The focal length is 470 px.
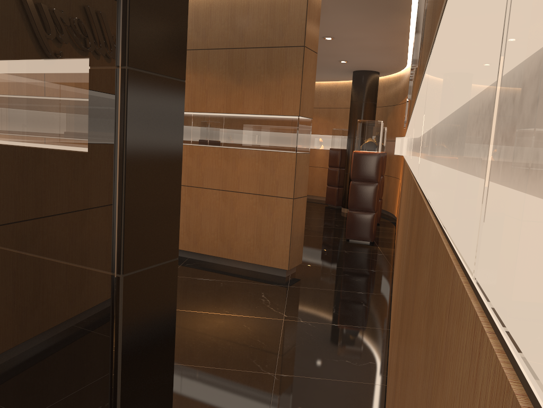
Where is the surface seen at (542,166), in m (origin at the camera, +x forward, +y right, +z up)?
(0.21, 0.12, 0.02)

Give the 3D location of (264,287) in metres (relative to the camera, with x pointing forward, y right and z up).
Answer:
(5.05, -0.08, -0.90)

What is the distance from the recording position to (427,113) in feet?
4.27

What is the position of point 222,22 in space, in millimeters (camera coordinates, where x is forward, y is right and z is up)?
(5508, -575, 2121)

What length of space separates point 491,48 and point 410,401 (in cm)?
64

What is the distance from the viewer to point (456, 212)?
486mm

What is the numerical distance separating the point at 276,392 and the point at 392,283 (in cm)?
294

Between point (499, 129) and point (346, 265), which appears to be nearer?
point (499, 129)

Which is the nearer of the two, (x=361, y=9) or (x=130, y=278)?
(x=130, y=278)

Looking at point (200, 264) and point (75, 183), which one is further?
point (200, 264)

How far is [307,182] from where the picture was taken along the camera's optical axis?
5.62 metres

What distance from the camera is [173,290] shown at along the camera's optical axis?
2383 millimetres

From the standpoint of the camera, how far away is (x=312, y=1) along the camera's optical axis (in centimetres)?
513

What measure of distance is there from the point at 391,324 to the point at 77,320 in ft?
7.61

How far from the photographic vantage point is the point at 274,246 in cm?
547

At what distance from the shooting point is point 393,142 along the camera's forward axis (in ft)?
36.3

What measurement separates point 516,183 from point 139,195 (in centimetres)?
196

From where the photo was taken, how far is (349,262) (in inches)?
252

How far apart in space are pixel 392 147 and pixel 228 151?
6.47 m

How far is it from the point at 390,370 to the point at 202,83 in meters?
4.23

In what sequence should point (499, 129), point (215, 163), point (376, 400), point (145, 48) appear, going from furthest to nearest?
point (215, 163), point (376, 400), point (145, 48), point (499, 129)

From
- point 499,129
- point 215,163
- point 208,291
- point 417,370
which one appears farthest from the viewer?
point 215,163

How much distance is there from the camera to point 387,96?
11427 millimetres
